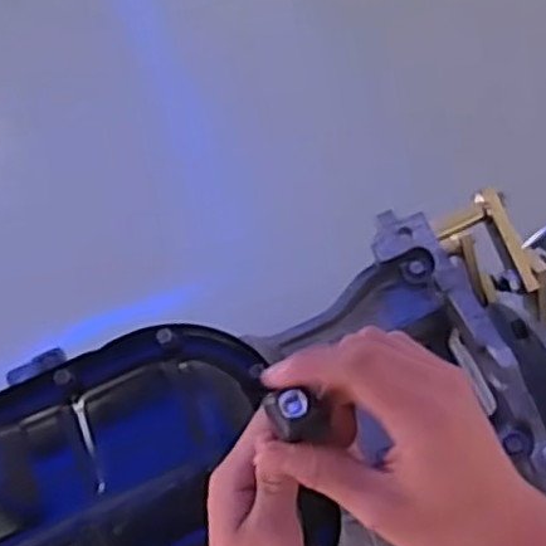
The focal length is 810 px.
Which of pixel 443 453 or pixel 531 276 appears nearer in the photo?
pixel 443 453

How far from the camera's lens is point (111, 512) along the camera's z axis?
48.9 cm

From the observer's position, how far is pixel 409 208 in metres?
2.027

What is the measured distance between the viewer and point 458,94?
199.3 centimetres

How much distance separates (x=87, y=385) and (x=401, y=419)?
0.971 feet

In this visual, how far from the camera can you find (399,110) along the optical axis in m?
2.044

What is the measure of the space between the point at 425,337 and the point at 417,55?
4.989 feet

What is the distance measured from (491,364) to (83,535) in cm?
29.3

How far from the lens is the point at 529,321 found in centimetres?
71.6

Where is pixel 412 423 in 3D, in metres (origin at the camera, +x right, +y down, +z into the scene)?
(0.059, 0.064, 0.335)

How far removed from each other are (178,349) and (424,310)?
0.612 ft

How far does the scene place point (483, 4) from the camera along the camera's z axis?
1.959m

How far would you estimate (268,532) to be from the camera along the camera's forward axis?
0.405 meters

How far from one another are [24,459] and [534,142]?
64.31 inches

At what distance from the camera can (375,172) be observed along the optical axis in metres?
2.088

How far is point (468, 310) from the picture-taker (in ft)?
1.863

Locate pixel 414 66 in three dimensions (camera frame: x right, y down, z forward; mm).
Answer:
(352, -504, 2023)

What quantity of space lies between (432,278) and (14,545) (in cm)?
33.8

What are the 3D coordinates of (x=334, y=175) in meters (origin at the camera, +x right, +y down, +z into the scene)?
(0.165, -0.253, 2.170)
